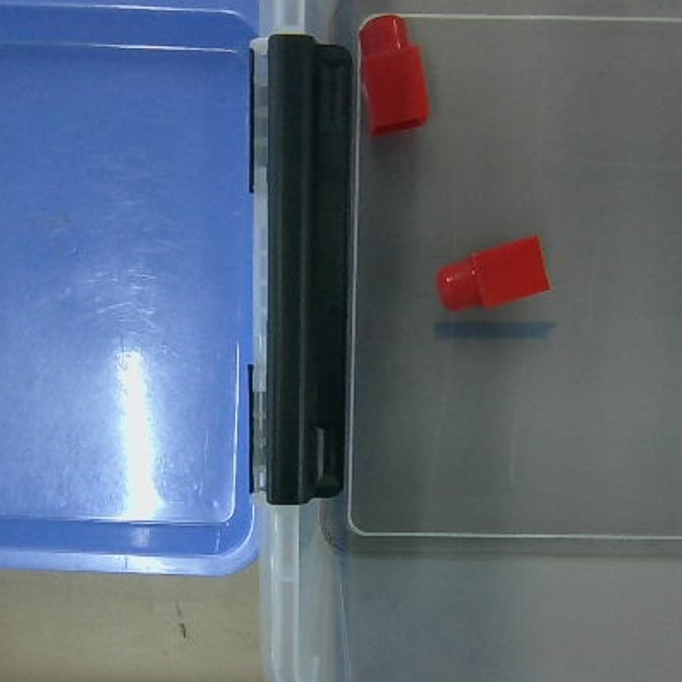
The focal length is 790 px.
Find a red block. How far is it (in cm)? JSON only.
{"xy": [505, 274], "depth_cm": 43.7}
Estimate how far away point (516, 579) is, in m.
0.503
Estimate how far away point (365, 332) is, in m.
0.479
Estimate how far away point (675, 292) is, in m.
0.474
